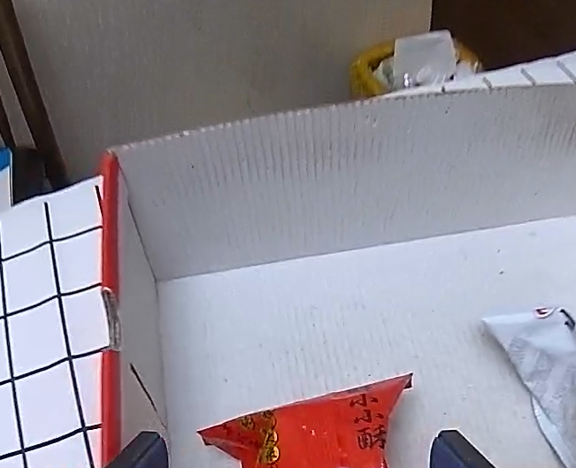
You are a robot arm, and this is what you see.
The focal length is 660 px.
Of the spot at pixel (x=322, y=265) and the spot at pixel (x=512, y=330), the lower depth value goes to the spot at pixel (x=512, y=330).
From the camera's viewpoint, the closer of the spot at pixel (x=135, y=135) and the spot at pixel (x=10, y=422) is the spot at pixel (x=10, y=422).
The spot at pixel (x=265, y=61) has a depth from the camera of 47.9 inches.
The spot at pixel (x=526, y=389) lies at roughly 12.7 inches from the camera.
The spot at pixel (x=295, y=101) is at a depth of 51.7 inches.
